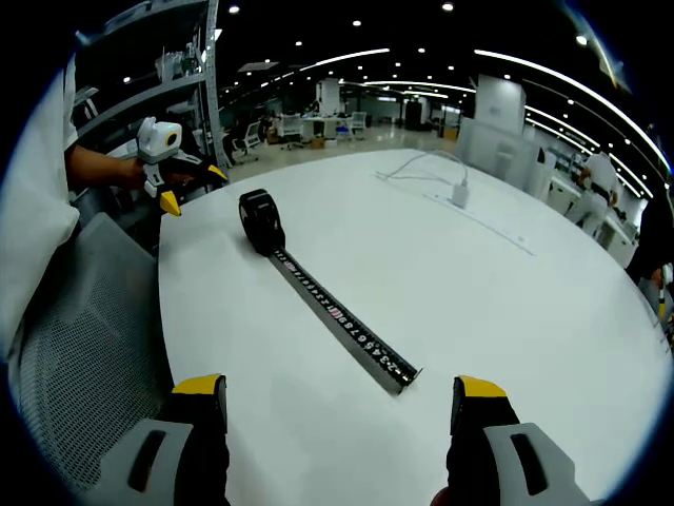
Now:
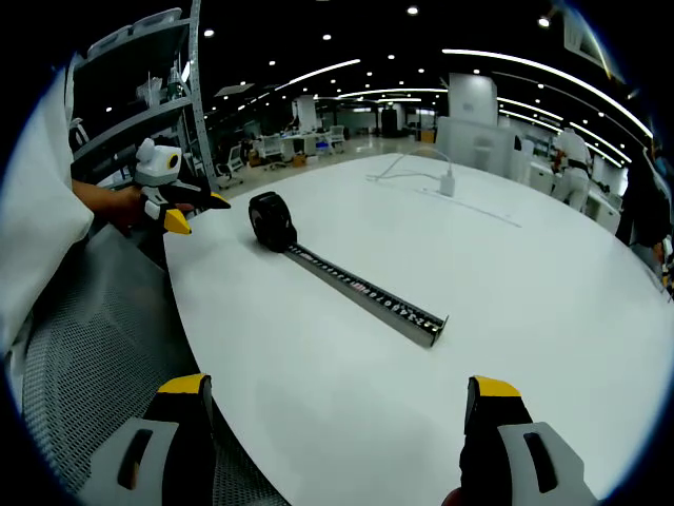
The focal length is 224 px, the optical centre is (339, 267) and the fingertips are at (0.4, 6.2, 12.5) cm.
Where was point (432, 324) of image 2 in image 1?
[403, 373]
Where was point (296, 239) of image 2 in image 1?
[284, 243]
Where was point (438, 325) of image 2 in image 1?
[410, 374]
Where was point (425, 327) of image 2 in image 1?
[396, 374]
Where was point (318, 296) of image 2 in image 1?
[295, 312]
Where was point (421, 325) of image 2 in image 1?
[392, 371]
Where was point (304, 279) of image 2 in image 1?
[284, 291]
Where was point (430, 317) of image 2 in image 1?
[403, 363]
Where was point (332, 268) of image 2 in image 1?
[313, 284]
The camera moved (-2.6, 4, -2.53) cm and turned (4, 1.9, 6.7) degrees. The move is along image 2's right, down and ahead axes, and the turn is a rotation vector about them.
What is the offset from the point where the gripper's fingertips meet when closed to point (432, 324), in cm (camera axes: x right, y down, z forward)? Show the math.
Same point in image 1: (403, 373)
Lens distortion: too large to triangulate
Depth ≈ 19.1 cm
Right of the camera ≈ 8.6 cm
Down from the camera ≈ 5.3 cm
From the fingertips = (right, down, depth) − fingertips = (8.6, 5.3, 19.1) − (0.4, 6.2, 12.5) = (8.2, -0.9, 6.6) cm
Between the fingers? no
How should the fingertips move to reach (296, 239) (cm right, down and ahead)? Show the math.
Same point in image 1: (284, 243)
Lens distortion: small
Without the rotation = (284, 243) rotated by (-4, -1.9, -6.7) degrees = (275, 266)
Parallax in y = 266 − 239 = 27 px
Pixels from centre = 266 − 267 = -1 px
Depth = (focal length × move down − pixels from centre × move ahead) ÷ parallax = (224 × 4 − (-1) × (-2.53)) ÷ 27 = (896 − 2.53) ÷ 27 = 893.47 ÷ 27 = 33.1 cm
Right of the camera ≈ -6.5 cm
Down from the camera ≈ -4.2 cm
From the fingertips = (right, down, depth) − fingertips = (-6.5, -4.2, 33.1) − (0.4, 6.2, 12.5) = (-6.9, -10.4, 20.6) cm
Between the fingers? no
